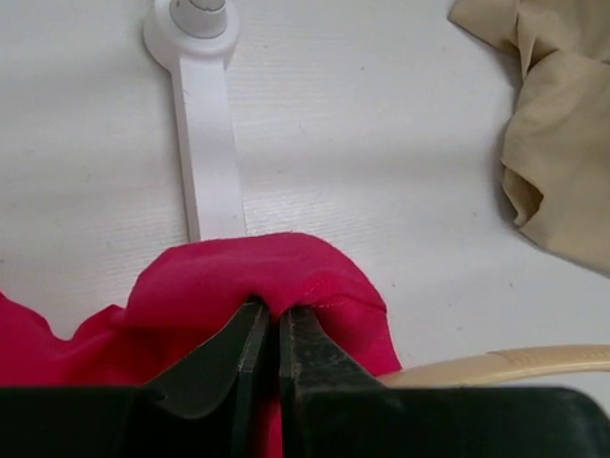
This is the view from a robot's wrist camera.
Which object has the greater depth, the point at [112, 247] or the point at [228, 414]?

the point at [112, 247]

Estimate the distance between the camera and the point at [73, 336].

258 mm

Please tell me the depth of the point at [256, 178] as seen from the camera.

331 mm

